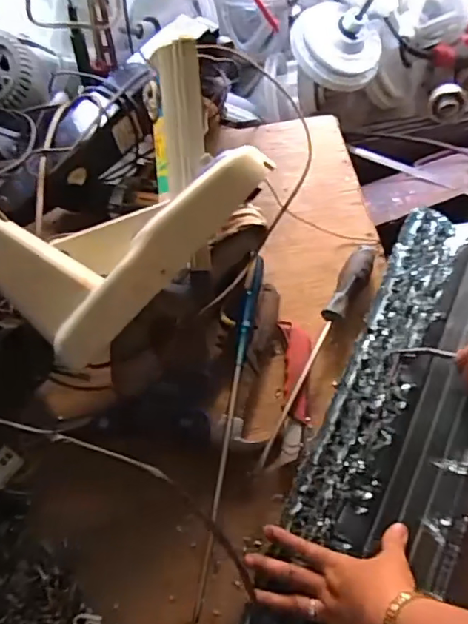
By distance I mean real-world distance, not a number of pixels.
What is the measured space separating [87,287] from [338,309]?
0.296m

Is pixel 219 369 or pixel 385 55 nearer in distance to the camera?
pixel 219 369

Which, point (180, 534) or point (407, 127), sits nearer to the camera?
point (180, 534)

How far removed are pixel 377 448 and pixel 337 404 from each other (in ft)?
0.198

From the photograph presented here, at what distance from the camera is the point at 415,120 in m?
1.002

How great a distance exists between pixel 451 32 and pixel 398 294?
582 millimetres

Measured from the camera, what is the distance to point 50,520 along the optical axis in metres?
0.550

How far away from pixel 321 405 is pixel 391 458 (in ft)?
0.297

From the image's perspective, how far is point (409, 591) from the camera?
1.371 feet

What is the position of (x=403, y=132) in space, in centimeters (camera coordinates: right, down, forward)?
(29.9, -31.8, 98.7)

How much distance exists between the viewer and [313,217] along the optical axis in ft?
2.382

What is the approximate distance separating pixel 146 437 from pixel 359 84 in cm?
64.6

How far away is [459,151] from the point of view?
3.162ft

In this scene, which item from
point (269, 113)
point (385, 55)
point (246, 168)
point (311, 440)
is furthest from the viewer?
point (385, 55)

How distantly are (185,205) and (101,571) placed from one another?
1.207 ft

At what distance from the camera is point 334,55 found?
83.6cm

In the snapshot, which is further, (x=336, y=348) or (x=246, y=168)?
(x=336, y=348)

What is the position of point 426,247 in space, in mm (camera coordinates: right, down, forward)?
(238, -80, 694)

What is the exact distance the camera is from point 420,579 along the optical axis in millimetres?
509

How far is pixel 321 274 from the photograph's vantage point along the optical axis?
27.35 inches

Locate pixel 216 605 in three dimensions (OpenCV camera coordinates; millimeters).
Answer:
(-18, 287, 537)

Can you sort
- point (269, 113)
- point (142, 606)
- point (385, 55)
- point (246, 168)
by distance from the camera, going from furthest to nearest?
point (385, 55), point (269, 113), point (142, 606), point (246, 168)

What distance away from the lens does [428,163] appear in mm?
963
